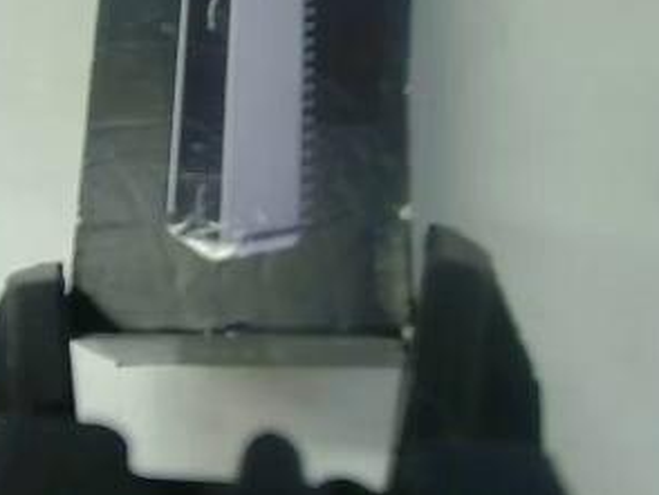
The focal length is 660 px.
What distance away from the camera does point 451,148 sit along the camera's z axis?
0.511ft

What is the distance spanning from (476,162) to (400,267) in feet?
0.20

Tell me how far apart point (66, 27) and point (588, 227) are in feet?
0.45

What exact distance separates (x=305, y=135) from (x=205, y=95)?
0.02 m

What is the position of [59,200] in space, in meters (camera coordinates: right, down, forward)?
(-0.066, -0.012, 0.156)

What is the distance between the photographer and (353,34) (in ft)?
0.37

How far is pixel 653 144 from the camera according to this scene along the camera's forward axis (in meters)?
0.15

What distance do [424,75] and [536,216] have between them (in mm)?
42

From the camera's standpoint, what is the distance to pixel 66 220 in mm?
154

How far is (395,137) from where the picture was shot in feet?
0.35

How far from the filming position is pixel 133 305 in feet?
0.33

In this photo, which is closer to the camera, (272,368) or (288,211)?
(288,211)

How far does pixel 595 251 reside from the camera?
0.476ft

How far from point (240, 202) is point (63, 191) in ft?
0.24

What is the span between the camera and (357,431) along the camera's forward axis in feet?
0.43

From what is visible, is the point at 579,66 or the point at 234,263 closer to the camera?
the point at 234,263

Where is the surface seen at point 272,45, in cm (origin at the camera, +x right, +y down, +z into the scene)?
(-1.0, -3.3, 11.4)

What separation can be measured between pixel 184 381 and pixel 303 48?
6.9 centimetres

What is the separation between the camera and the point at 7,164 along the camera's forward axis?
0.528 feet

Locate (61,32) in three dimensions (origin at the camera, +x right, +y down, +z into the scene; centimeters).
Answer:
(-7.2, -5.8, 17.5)
